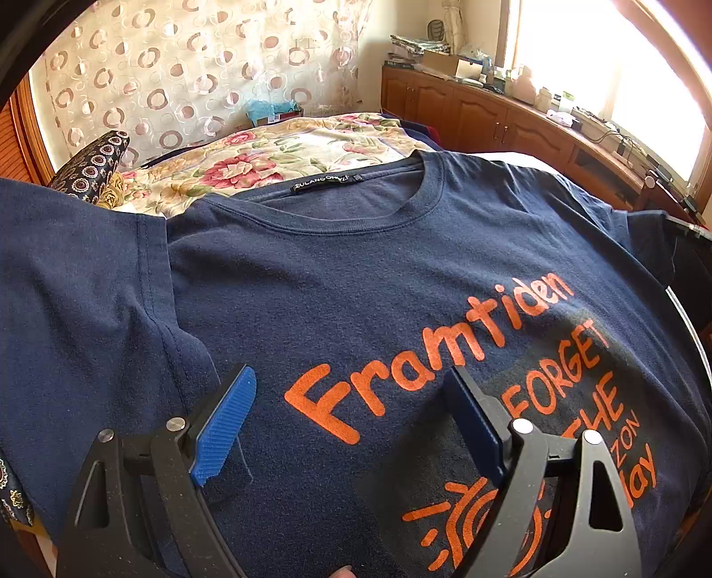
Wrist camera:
Question: What's the depth to the spot at (245,214)? Roughly is fine.
Answer: 179 mm.

Question: What's the range from the camera to the spot at (483,284)? Roughly is fine.
Answer: 151 mm.

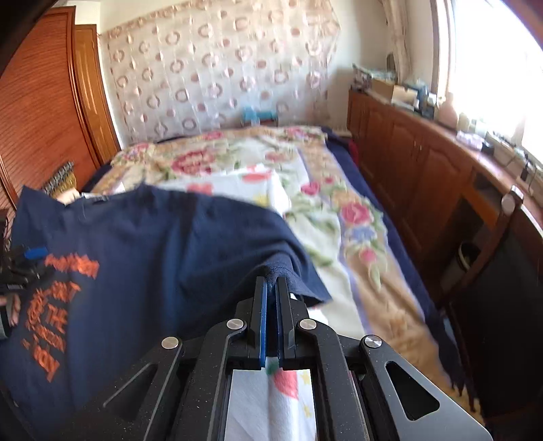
Question: What's the depth to the spot at (136,91)? Roughly is fine.
Answer: 1420 mm.

Question: What's the range from the camera to the spot at (241,361)? Roughly is fine.
Answer: 63 mm.

